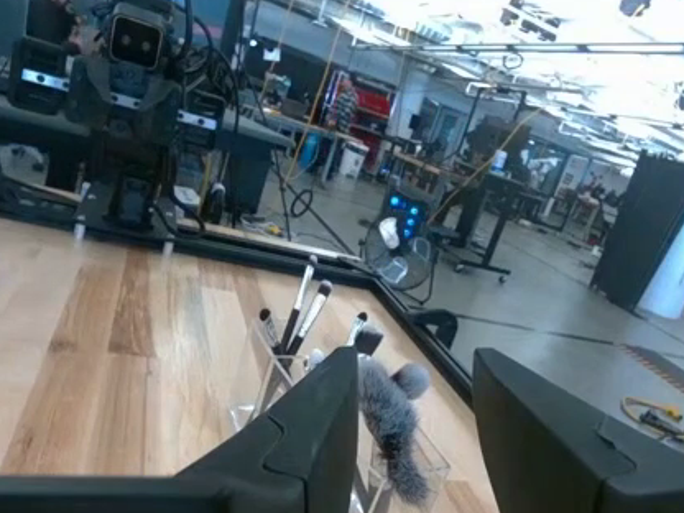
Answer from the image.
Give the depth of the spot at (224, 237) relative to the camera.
0.79 metres

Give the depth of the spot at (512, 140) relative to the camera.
4.64 metres

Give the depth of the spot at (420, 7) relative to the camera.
4.90 metres

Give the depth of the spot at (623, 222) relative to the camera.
4.75 metres

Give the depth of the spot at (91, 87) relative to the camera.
0.50 metres

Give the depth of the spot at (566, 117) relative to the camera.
4.85 metres

